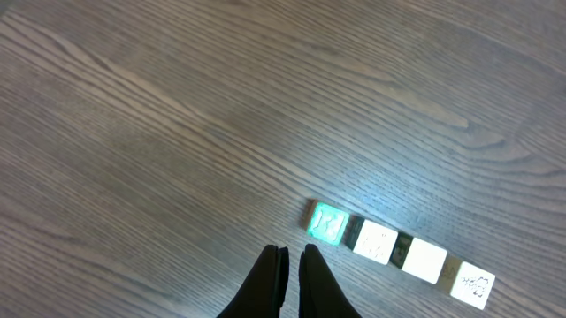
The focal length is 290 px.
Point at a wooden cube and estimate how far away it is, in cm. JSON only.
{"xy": [464, 281], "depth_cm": 23.8}
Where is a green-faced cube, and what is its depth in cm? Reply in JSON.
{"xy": [329, 221], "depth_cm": 24.3}
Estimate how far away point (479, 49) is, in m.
0.290
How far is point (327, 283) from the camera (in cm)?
6.8
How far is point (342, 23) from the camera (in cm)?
29.3
